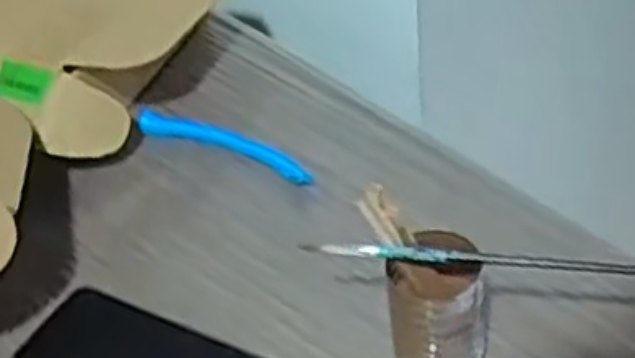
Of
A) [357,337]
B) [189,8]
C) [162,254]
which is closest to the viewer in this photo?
[357,337]

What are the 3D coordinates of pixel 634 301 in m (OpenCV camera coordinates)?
(0.221, 0.086, 0.705)

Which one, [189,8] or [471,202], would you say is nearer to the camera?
[471,202]

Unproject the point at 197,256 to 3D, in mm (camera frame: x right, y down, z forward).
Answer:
(-88, 58, 779)

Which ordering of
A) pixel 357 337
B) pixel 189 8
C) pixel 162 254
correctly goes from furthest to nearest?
pixel 189 8
pixel 162 254
pixel 357 337

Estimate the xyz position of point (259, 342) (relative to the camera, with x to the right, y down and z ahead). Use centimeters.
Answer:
(-3.9, 11.2, 71.1)

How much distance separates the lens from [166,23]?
96.6 cm

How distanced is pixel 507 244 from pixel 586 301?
0.287ft

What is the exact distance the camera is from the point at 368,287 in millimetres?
734

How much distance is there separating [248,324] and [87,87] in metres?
0.247

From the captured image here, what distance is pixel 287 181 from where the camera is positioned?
823mm

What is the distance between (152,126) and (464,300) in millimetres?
370

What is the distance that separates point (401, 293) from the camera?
65.1cm

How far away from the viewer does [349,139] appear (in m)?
0.847

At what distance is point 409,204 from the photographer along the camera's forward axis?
0.803 meters

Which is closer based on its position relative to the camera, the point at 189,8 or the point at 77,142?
the point at 77,142

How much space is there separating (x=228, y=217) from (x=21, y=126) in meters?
0.168

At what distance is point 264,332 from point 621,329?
0.807 ft

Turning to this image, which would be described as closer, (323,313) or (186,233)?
(323,313)

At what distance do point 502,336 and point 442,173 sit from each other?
0.160 metres

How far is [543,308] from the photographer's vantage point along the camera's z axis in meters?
0.711

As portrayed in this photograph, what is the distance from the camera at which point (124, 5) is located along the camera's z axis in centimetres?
97.9

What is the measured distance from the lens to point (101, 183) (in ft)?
2.753
